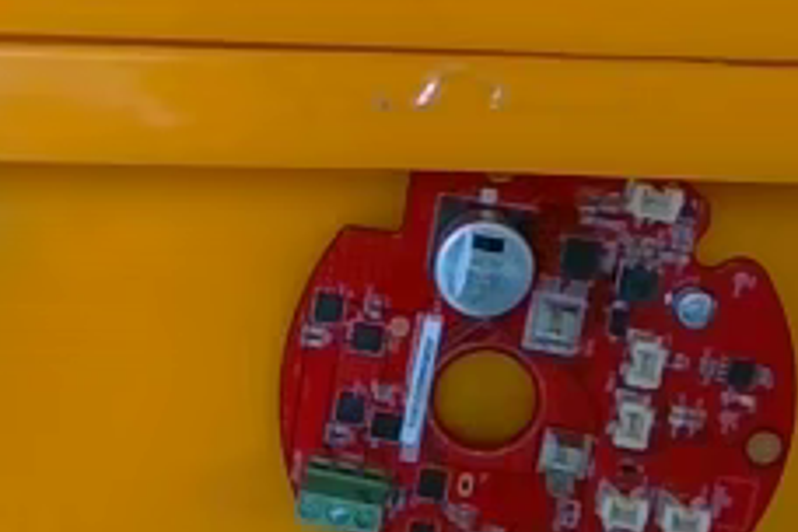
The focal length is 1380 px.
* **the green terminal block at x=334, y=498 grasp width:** 14 mm.
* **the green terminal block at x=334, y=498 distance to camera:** 244 mm.
